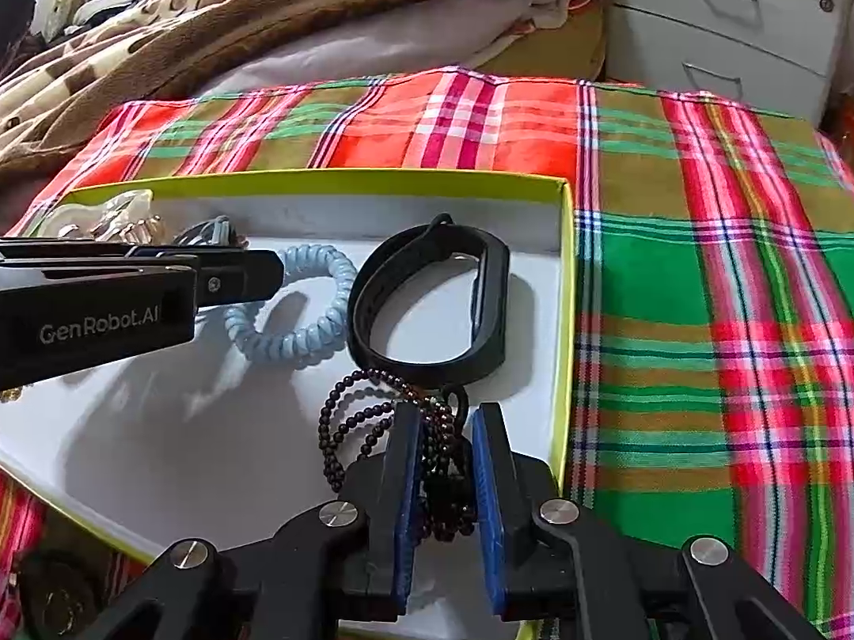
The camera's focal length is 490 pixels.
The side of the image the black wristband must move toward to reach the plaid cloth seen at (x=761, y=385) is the right.
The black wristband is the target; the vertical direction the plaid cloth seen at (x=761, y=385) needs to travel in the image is up.
